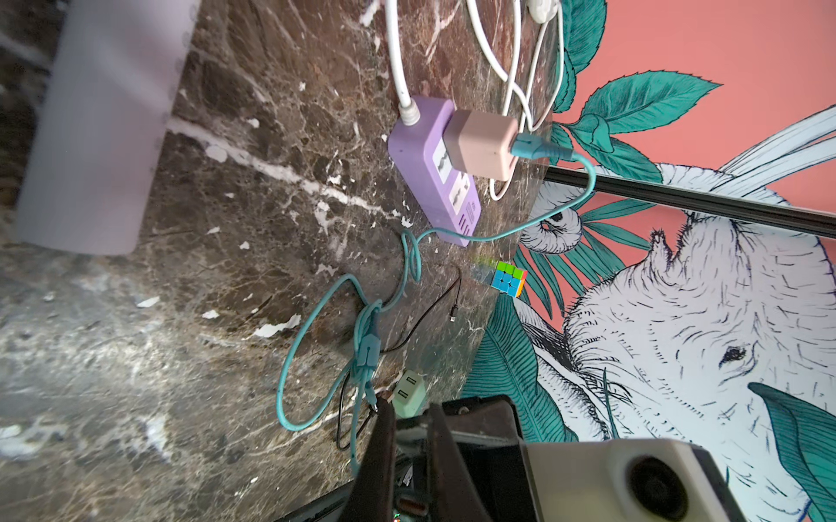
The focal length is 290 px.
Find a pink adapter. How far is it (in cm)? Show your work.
Location: (482, 144)
Endpoints: (443, 138), (509, 149)
Span in the image = sqrt((509 - 443)^2 + (149 - 138)^2) = 67 px
Physical span: about 4.7 cm
Distance from the camera = focal length * physical span / span in the image = 290 * 4.7 / 67 = 20.3 cm
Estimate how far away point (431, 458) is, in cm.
7.2
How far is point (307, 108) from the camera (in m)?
0.150
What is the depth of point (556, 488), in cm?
15.0
